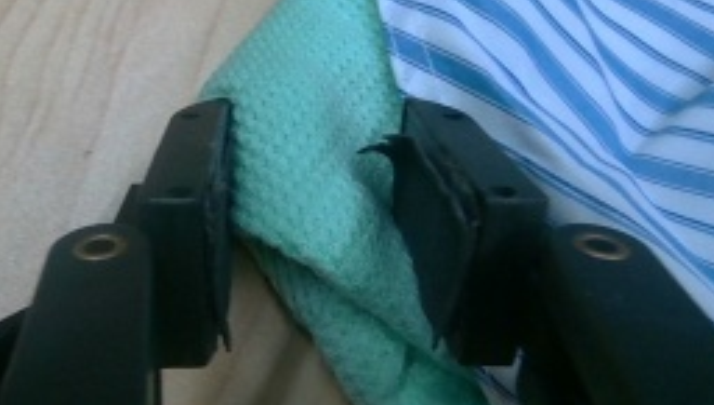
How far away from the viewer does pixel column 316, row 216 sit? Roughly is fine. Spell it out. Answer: nine centimetres
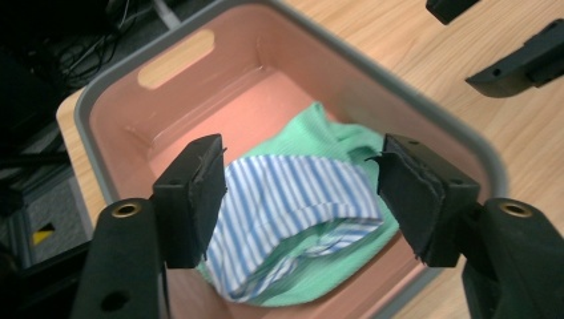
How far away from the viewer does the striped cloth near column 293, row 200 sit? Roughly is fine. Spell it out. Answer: twenty-three centimetres
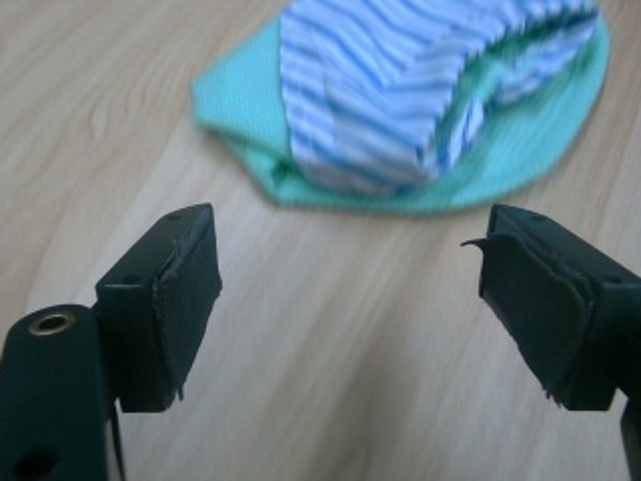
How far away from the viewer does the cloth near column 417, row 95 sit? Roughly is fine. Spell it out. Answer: sixteen centimetres
